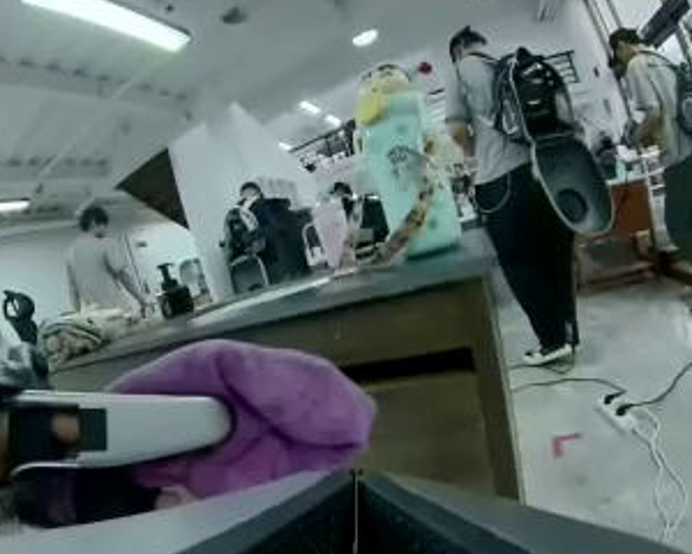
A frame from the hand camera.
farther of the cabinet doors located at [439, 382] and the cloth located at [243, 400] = the cabinet doors
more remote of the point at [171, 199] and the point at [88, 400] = the point at [171, 199]
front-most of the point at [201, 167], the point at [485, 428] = the point at [485, 428]
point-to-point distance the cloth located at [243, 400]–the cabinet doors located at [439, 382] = 15.7 cm
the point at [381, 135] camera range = 34.0 cm
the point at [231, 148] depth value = 349.1 cm
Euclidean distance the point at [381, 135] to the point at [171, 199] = 503.5 cm
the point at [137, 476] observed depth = 15.6 cm
